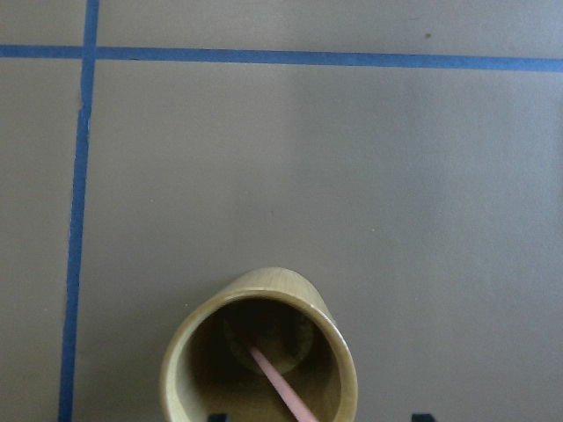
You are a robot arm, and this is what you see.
Input: How far away from the viewer does the spot at pixel (420, 18) sit? I need it in centimetres.
Output: 31.4
Input: Looking at this photo, what's the depth of the spot at pixel (167, 90)? I need it in centimetres.
Output: 31.0
Input: How far off is the spot at pixel (508, 277) from whoever took this picture? I need it in centimetres.
Output: 30.0
